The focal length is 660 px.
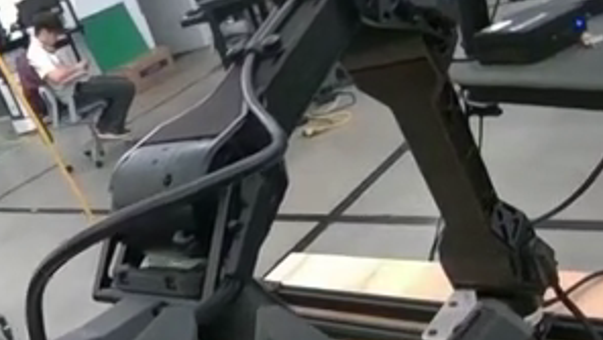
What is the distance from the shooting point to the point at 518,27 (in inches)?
44.02

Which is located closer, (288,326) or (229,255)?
(288,326)

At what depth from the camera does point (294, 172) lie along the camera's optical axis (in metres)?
3.908

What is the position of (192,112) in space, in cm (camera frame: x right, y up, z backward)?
(-6.1, 3.1, -36.1)

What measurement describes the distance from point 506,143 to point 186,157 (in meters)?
3.378

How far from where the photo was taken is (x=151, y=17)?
5997mm

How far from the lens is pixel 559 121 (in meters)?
3.580

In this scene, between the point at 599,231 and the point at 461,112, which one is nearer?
the point at 461,112

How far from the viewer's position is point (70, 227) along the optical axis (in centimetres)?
389.4

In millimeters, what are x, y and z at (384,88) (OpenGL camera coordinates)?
(58, 59, -516)

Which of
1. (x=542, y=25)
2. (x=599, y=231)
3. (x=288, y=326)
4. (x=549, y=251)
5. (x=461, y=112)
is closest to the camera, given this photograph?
(x=288, y=326)

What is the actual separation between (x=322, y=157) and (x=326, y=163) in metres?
0.101

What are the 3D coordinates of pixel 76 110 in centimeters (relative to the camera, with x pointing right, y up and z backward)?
(-175.2, 47.0, -496.2)

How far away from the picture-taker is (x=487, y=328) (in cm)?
64.1

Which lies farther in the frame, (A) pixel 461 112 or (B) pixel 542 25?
(B) pixel 542 25

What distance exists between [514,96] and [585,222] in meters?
1.737

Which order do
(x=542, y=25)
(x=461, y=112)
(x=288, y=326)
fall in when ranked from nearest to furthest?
1. (x=288, y=326)
2. (x=461, y=112)
3. (x=542, y=25)

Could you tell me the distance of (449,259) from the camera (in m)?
0.654

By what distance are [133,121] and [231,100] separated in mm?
5025

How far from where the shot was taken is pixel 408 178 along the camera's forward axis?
3.430m

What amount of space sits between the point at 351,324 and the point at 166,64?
529.0cm

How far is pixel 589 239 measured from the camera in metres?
2.524

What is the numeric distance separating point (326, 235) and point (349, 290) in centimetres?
219.8
